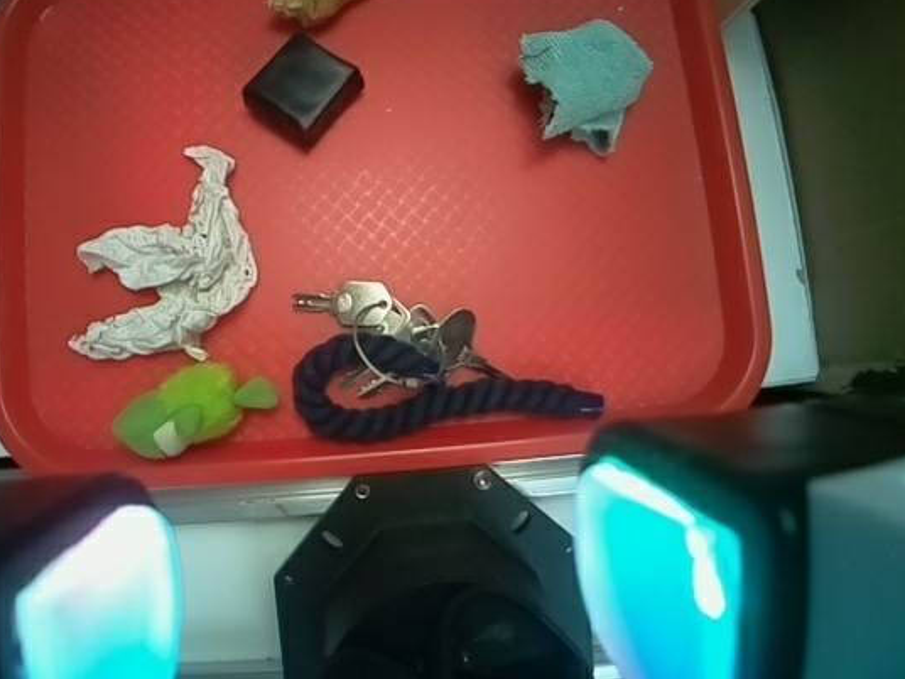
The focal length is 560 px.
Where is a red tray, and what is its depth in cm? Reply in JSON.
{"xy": [713, 151], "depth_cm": 29.6}
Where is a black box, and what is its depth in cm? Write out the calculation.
Location: (303, 90)
Edges: (270, 126), (332, 54)
Apparent size = sqrt((332 - 270)^2 + (126 - 54)^2) = 95 px
True size: about 4.8 cm
Distance = focal length * true size / apparent size = 560 * 4.8 / 95 = 28.3 cm
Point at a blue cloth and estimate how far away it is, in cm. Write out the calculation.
Location: (585, 78)
Edges: (578, 26), (606, 155)
Apparent size = sqrt((606 - 578)^2 + (155 - 26)^2) = 132 px
True size: about 6.7 cm
Distance = focal length * true size / apparent size = 560 * 6.7 / 132 = 28.4 cm
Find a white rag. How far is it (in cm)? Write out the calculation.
Location: (171, 272)
Edges: (78, 253), (252, 253)
Apparent size = 252 - 78 = 174 px
True size: about 9.0 cm
Distance = focal length * true size / apparent size = 560 * 9.0 / 174 = 29.0 cm
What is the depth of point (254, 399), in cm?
28.0
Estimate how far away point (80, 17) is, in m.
0.30
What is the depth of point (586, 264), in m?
0.30
